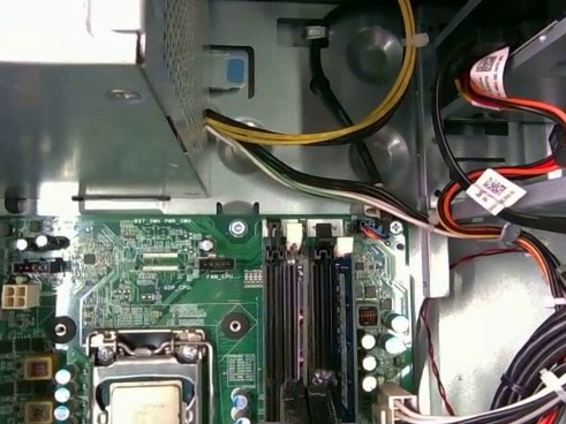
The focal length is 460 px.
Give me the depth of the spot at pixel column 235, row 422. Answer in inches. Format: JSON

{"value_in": 7.7}

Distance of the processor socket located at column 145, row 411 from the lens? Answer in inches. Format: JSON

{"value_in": 7.4}

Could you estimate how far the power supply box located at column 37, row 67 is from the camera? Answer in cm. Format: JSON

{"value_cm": 6.7}

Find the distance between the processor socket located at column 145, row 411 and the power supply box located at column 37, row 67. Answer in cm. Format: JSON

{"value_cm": 16.2}

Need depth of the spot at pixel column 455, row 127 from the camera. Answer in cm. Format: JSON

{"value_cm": 22.6}

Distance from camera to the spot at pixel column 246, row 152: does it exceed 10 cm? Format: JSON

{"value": true}

